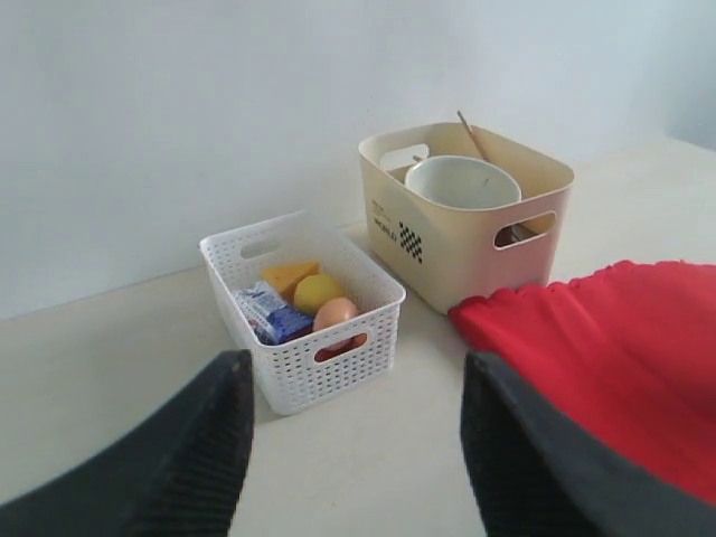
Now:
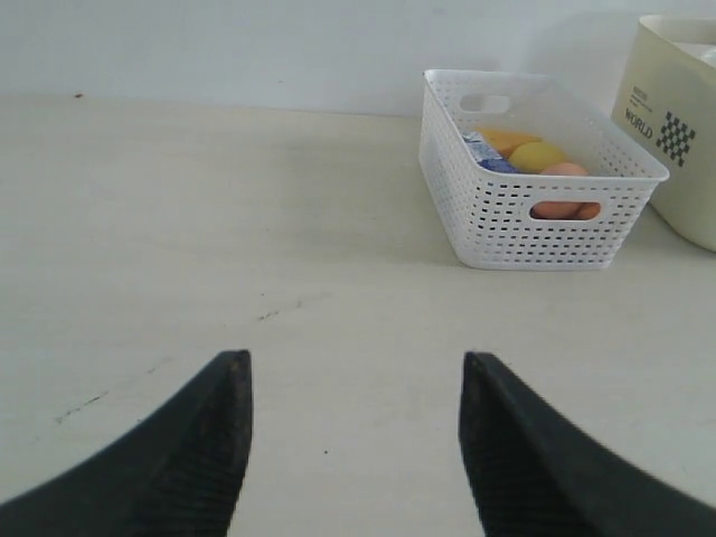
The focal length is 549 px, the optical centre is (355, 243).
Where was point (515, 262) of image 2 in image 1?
[320, 397]
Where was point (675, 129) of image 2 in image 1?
[408, 235]
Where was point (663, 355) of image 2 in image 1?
[445, 437]
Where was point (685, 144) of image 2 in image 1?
[418, 247]
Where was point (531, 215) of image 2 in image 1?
[317, 360]
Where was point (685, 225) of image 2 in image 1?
[440, 306]
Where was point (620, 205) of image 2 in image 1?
[380, 326]
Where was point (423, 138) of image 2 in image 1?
[217, 297]
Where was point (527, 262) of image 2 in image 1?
[329, 392]
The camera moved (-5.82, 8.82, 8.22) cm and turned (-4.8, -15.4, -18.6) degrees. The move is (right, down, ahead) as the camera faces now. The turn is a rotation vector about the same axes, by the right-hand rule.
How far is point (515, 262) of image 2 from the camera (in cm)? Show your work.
Match in image 1: (320, 397)
Lens distortion: small
With the camera's turn undone = (320, 397) rotated by (4.8, 15.4, 18.6) degrees = (426, 355)
Disparity in y = 355 - 262 = 93 px
Pixels from centre = 355 - 243 = 112 px
Depth = (focal length * move down - pixels from centre * move ahead) / disparity = (549 * 8.82 - 112 * 8.22) / 93 = (4842.18 - 920.64) / 93 = 3921.54 / 93 = 42.2 cm
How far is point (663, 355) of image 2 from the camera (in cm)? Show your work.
Match in image 1: (445, 437)
Lens distortion: small
With the camera's turn undone = (445, 437) rotated by (4.8, 15.4, 18.6) degrees = (535, 442)
Disparity in x = 535 - 663 = -128 px
Pixels from centre = 535 - 355 = 180 px
Depth = (focal length * move right - pixels from centre * move ahead) / disparity = (549 * (-5.82) - 180 * 8.22) / (-128) = (-3195.18 - 1479.6) / (-128) = -4674.78 / (-128) = 36.5 cm
